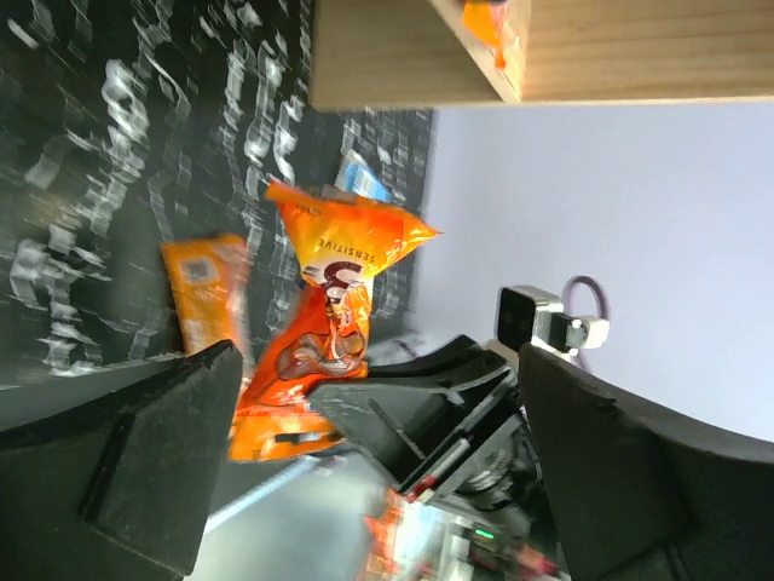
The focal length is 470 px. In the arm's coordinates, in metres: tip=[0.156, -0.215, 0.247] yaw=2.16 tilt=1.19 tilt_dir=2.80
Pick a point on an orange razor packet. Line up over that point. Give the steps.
Orange razor packet: pixel (208, 269)
Going straight down, the gripper lands: left of the image
Gap right in the image ~ 0.139 m
Gap up in the image ~ -0.026 m
Image right, in the arm's axes = (cos(yaw), sin(yaw)) = (cos(2.16), sin(2.16)) = (-0.556, 0.831)
Image up, in the arm's axes = (-sin(yaw), cos(yaw)) = (-0.831, -0.556)
Move = gap right * image right + gap up * image up = 0.139 * (-0.556, 0.831) + (-0.026) * (-0.831, -0.556) = (-0.056, 0.130) m
New position = tip + move = (0.156, -0.215) + (-0.056, 0.130) = (0.100, -0.085) m
Distance to move = sqrt((-0.056)**2 + 0.130**2) = 0.142 m
Already lined up (within 0.02 m)? 0.142 >= 0.02, so no
